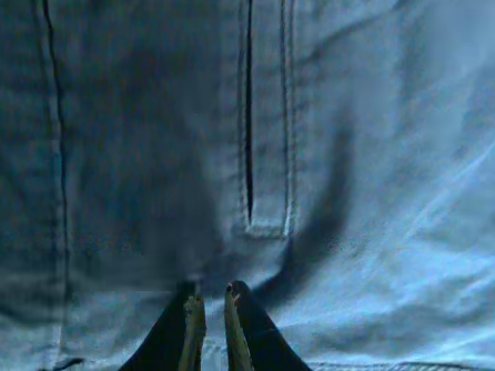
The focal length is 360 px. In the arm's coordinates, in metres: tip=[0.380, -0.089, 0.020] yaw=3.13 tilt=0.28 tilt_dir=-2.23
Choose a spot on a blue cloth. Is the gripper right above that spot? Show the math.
Blue cloth: pixel (284, 130)
Going straight down, the gripper lands at: (202, 269)
Error right in the image: about 0.022 m
Error up in the image: about 0.043 m
Image right, in the arm's axes = (cos(yaw), sin(yaw)) = (cos(3.13), sin(3.13)) = (-1.000, 0.012)
Image up, in the arm's axes = (-sin(yaw), cos(yaw)) = (-0.012, -1.000)
Move = error right * image right + error up * image up = 0.022 * (-1.000, 0.012) + 0.043 * (-0.012, -1.000) = (-0.023, -0.043) m
Target = tip + move = (0.380, -0.089) + (-0.023, -0.043) = (0.357, -0.132) m
Distance to move = sqrt((-0.023)^2 + (-0.043)^2) = 0.049 m
Lined up (within 0.02 m)? 0.049 >= 0.02, so no
